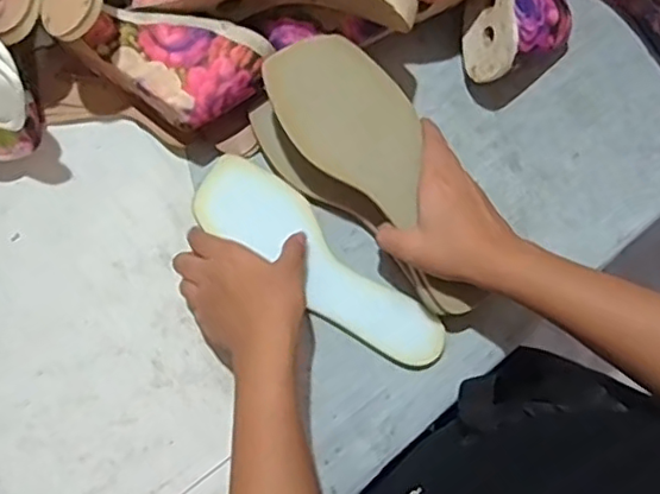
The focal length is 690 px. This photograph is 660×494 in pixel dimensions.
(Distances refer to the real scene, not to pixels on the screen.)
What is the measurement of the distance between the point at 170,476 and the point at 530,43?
17.59 inches

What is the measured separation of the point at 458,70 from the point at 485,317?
0.714 feet

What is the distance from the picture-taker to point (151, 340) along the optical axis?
564mm

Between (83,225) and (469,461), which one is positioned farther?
(83,225)

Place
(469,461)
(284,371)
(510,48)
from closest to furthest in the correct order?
1. (469,461)
2. (284,371)
3. (510,48)

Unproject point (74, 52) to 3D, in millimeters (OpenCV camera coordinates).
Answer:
(-216, -164, 584)

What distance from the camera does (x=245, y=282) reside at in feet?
1.572

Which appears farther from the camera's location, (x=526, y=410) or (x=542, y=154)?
(x=542, y=154)

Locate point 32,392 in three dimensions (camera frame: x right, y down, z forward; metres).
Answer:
(-0.239, 0.117, 0.555)

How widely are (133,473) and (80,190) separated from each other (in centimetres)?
23.7

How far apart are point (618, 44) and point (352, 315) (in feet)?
1.127

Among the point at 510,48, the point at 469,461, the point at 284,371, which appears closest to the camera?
the point at 469,461

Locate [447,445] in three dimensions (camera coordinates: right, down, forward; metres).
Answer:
(0.077, 0.131, 0.453)

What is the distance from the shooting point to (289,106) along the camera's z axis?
51.6 centimetres

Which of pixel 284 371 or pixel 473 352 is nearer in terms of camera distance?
pixel 284 371

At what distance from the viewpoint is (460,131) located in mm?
597

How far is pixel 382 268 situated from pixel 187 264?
159 mm

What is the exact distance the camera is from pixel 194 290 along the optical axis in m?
0.525

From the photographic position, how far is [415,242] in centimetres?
50.1

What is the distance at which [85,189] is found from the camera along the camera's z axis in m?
0.586

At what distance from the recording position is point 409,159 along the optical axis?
53.8 centimetres

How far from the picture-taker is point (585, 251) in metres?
0.577

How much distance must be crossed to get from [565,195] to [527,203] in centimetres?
3.3
